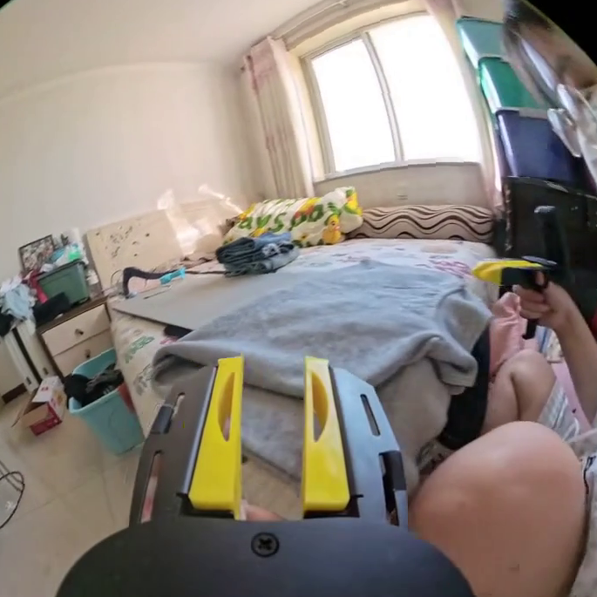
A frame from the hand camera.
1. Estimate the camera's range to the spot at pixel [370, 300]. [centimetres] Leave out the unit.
41.2
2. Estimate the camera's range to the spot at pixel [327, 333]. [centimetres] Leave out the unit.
32.2
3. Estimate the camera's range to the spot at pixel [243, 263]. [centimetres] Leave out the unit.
111.9
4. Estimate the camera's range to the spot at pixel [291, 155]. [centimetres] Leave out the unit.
259.1
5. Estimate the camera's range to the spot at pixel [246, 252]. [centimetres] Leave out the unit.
107.9
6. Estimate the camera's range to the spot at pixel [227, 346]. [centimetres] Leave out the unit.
32.4
